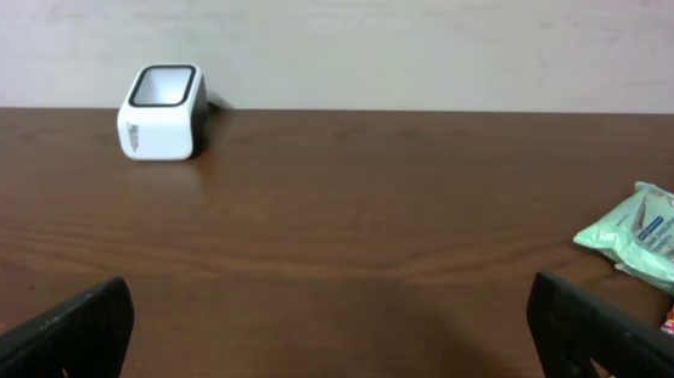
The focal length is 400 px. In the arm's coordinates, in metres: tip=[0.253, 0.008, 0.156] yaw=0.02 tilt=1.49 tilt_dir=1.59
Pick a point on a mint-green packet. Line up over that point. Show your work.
Mint-green packet: pixel (647, 235)
Where the gripper would land: below the picture
Gap right in the picture ≈ 0.269 m
Gap up in the picture ≈ 0.196 m
Picture right, in the arm's axes = (cos(yaw), sin(yaw)) = (cos(0.02), sin(0.02)) = (1.000, 0.020)
Picture up, in the arm's axes = (-sin(yaw), cos(yaw)) = (-0.020, 1.000)
Move = gap right × picture right + gap up × picture up = 0.269 × (1.000, 0.020) + 0.196 × (-0.020, 1.000) = (0.265, 0.201) m
Target = tip + move = (0.253, 0.008) + (0.265, 0.201) = (0.518, 0.209) m
Length of the move = √(0.265² + 0.201²) = 0.333 m
Lined up already (within 0.02 m)? 0.333 ≥ 0.02, so no
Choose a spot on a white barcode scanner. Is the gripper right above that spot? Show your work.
White barcode scanner: pixel (163, 111)
Where the gripper would land: below the picture
Gap right in the picture ≈ -0.190 m
Gap up in the picture ≈ 0.366 m
Picture right, in the arm's axes = (cos(yaw), sin(yaw)) = (cos(0.02), sin(0.02)) = (1.000, 0.020)
Picture up, in the arm's axes = (-sin(yaw), cos(yaw)) = (-0.020, 1.000)
Move = gap right × picture right + gap up × picture up = -0.190 × (1.000, 0.020) + 0.366 × (-0.020, 1.000) = (-0.197, 0.362) m
Target = tip + move = (0.253, 0.008) + (-0.197, 0.362) = (0.056, 0.370) m
Length of the move = √((-0.197)² + 0.362²) = 0.412 m
Lined up (within 0.02 m)? 0.412 ≥ 0.02, so no
